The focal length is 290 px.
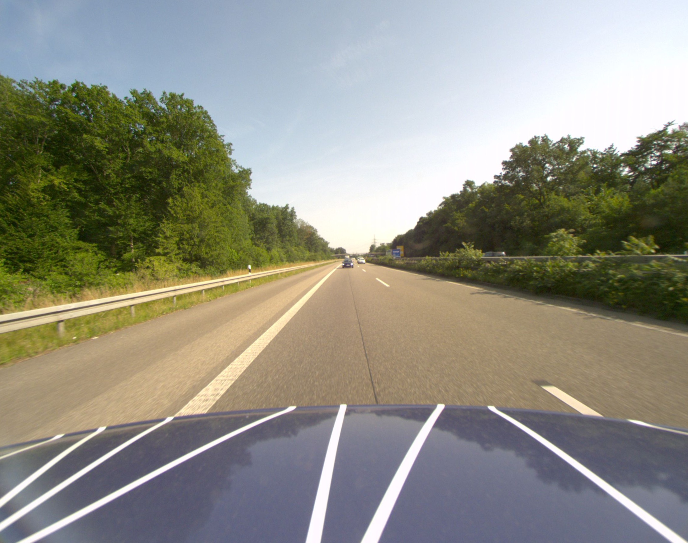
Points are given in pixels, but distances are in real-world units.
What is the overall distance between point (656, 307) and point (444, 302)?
499 cm

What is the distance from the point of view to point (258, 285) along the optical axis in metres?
18.1

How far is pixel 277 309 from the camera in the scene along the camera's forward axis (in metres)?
9.79

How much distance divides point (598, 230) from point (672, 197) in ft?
40.1

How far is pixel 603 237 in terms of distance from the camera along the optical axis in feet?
111

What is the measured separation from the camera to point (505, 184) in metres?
55.5

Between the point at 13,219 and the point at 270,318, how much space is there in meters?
35.8

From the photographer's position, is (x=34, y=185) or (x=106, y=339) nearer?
(x=106, y=339)

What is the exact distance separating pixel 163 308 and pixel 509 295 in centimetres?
1251

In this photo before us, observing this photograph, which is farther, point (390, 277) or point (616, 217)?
point (616, 217)

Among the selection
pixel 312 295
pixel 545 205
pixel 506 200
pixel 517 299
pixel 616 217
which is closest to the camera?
pixel 517 299

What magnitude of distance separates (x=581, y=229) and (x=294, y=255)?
2423 inches

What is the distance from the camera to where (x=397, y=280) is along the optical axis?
19599 millimetres

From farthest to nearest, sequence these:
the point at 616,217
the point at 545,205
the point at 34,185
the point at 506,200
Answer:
the point at 506,200 → the point at 545,205 → the point at 616,217 → the point at 34,185

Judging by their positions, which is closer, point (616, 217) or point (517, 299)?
point (517, 299)

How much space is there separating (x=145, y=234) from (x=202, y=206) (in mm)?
11077

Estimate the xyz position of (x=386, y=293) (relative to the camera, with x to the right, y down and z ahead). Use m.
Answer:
(1.94, 0.98, 13.18)

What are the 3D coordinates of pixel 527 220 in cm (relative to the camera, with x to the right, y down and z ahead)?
(3256, -918, 5088)

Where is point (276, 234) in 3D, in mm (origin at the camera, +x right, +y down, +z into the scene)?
(-17057, -9495, 72759)

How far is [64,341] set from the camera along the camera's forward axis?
6.00m

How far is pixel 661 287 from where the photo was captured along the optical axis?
267 inches

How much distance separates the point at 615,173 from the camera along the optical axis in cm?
4895

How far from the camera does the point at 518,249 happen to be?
54.9 meters
